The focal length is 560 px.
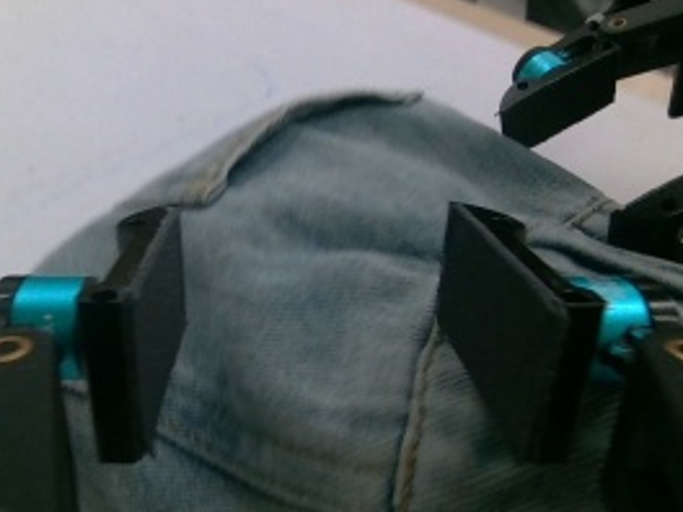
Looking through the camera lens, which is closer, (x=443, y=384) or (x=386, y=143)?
(x=443, y=384)

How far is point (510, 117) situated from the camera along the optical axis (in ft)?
0.57

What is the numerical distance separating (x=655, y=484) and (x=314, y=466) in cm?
4.8

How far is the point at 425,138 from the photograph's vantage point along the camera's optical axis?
0.574 feet

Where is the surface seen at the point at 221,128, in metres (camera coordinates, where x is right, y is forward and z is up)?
(-0.059, 0.269, 0.063)

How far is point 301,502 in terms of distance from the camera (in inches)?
3.67

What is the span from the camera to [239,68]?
0.32 m

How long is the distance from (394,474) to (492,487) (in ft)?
0.05

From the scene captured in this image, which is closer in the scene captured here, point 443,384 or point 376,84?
point 443,384

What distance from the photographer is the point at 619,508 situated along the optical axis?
7.5cm

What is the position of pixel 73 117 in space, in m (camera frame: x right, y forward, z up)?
(-0.126, 0.248, 0.065)

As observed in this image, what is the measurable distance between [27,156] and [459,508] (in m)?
0.21

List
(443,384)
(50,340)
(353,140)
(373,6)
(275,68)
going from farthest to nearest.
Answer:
1. (373,6)
2. (275,68)
3. (353,140)
4. (443,384)
5. (50,340)

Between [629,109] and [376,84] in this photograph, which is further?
[629,109]

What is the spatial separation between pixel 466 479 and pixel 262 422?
1.34 inches

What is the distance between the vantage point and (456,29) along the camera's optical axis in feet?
1.42

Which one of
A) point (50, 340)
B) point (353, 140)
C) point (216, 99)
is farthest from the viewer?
point (216, 99)

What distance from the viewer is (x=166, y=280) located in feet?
0.29

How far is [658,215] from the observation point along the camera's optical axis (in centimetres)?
14.6

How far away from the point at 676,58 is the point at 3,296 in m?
0.20

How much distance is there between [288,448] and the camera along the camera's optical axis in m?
0.10

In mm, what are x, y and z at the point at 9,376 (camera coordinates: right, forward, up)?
(-37, 58, -14)

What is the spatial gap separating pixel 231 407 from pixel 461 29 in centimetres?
40.3
